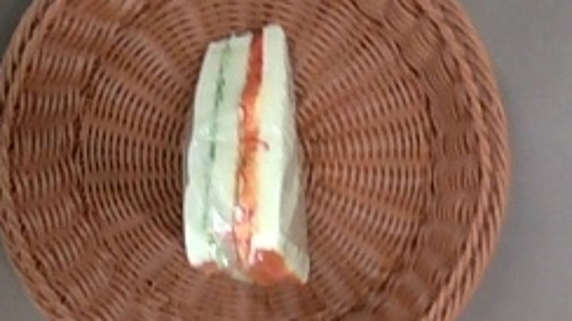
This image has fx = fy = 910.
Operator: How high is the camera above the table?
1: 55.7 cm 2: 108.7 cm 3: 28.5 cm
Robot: 1
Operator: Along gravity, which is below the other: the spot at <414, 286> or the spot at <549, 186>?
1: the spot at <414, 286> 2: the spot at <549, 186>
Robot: 2
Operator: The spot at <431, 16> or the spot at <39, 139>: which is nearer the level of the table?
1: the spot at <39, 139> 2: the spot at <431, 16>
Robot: 1
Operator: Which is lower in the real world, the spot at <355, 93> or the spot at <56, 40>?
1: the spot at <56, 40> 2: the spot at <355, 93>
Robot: 2
